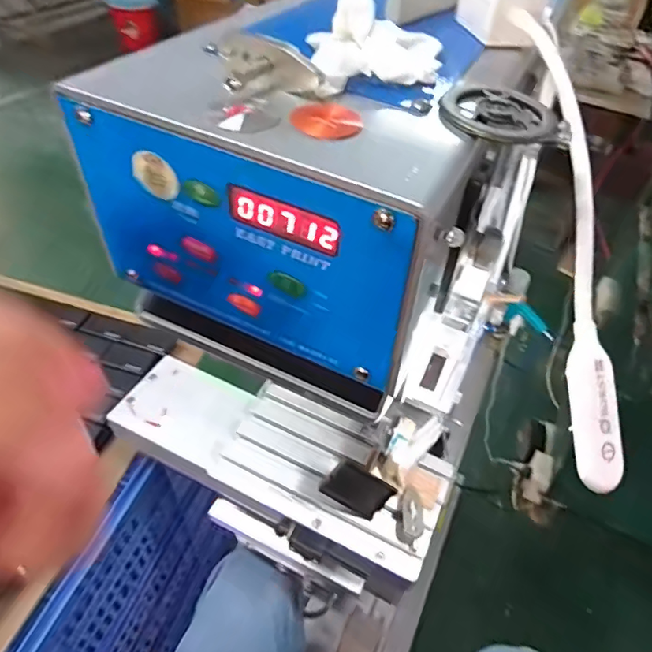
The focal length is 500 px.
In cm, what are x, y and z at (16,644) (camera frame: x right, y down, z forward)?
(-31.7, 32.5, 58.7)

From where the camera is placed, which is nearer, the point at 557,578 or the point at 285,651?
the point at 285,651

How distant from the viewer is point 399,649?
1.068 metres

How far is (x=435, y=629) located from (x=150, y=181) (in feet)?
4.458

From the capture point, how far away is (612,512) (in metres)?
1.189

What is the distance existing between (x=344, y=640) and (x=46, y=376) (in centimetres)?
106.8

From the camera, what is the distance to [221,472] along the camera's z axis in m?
0.571

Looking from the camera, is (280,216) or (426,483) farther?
(426,483)

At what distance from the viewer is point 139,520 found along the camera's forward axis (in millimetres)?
746

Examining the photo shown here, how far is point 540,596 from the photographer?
1.230 metres

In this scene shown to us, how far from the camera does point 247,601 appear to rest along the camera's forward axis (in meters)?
0.631

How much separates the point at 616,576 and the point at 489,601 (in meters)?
0.305

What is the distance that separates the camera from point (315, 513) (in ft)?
1.764

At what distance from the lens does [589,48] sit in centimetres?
142.0

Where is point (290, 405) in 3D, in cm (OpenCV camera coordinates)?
(-4.1, 9.4, 63.4)

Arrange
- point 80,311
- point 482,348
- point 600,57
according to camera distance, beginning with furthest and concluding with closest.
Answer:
point 600,57, point 80,311, point 482,348

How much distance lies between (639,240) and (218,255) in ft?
3.919

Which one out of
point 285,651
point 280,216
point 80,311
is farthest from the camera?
point 80,311

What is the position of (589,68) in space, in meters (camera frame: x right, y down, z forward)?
(0.870, -0.852, 1.492)

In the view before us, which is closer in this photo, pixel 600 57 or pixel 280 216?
pixel 280 216

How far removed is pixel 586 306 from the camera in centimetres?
25.5

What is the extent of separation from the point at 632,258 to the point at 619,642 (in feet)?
2.829

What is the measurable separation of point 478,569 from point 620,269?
0.844m
